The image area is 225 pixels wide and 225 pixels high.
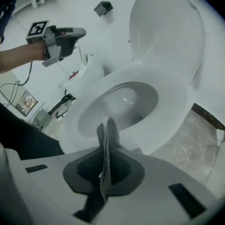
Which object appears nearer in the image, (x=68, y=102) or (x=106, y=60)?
(x=106, y=60)

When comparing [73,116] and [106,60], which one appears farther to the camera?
[106,60]

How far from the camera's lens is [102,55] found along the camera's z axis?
3.216 feet

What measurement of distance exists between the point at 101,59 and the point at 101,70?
1.422ft

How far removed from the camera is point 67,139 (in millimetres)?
167

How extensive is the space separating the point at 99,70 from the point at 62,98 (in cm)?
113.0

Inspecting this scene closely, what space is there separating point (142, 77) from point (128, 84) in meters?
0.08

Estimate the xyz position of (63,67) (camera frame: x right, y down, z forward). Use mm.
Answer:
(-1099, -1057, 1113)

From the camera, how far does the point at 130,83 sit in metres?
0.31

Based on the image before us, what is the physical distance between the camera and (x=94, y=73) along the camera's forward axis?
0.85 meters

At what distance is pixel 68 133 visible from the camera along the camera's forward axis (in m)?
0.18

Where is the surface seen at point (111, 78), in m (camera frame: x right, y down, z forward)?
(-0.003, -0.173, 0.317)

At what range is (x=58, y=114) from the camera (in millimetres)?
1224

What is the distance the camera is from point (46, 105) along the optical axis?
1.25 metres

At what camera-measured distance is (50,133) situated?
0.92 meters

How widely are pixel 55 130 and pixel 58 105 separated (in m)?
0.81

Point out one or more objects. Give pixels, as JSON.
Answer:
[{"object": "cloth", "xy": [107, 130]}]

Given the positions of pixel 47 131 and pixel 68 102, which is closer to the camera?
pixel 47 131
